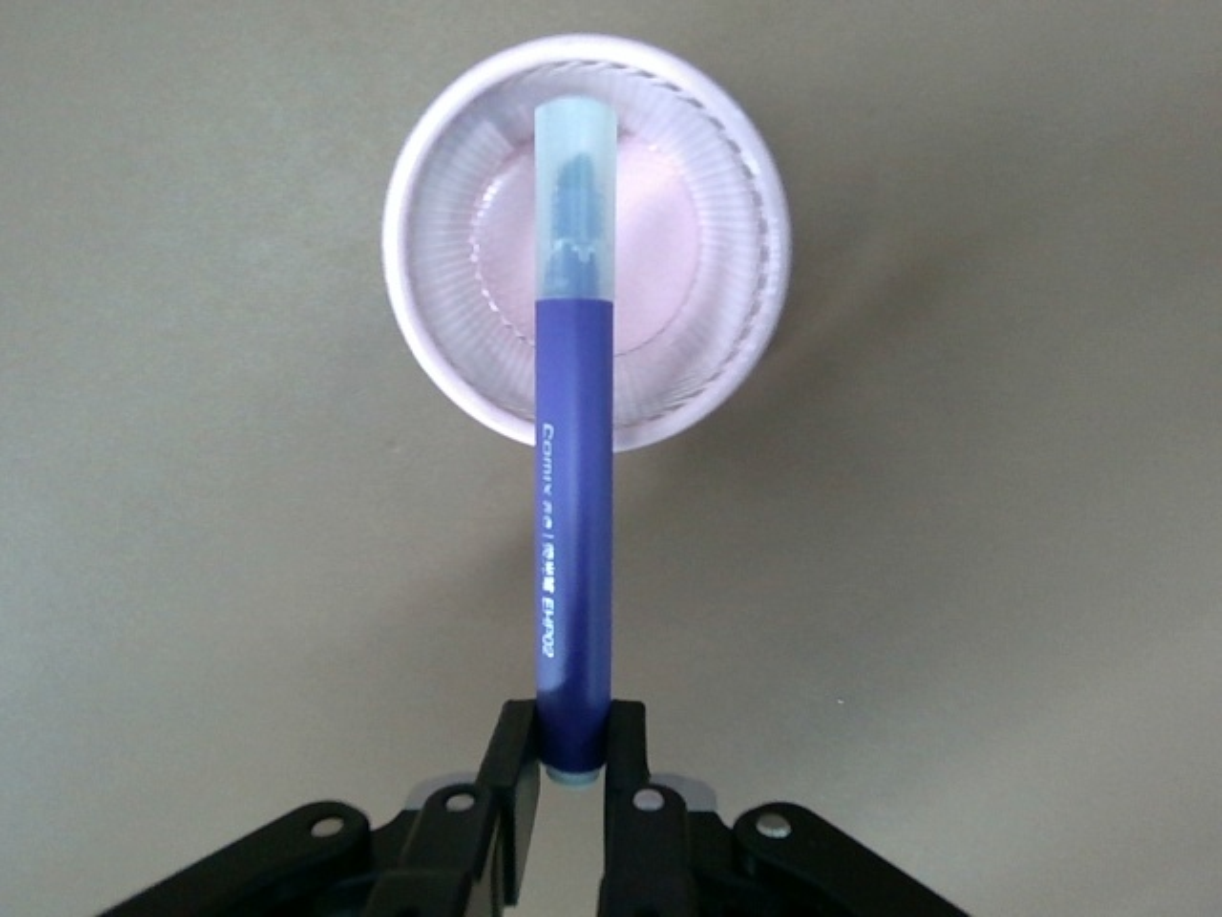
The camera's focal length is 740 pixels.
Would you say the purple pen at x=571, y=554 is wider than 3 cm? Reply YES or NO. NO
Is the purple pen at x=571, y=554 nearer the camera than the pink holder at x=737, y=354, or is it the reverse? the purple pen
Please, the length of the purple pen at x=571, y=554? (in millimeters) 130 mm
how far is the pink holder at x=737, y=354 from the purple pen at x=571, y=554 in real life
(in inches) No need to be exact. 3 in
